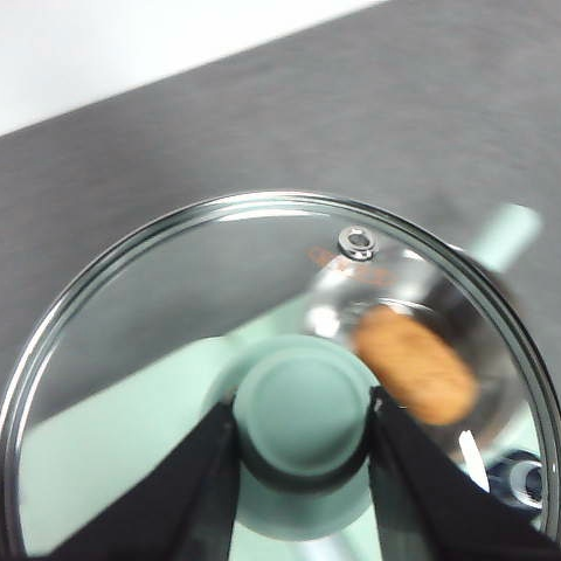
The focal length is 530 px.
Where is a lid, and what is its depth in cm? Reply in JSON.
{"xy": [272, 300], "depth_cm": 17.5}
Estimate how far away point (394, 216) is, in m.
0.177
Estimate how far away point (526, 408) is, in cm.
15.9
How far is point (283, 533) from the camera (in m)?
0.112
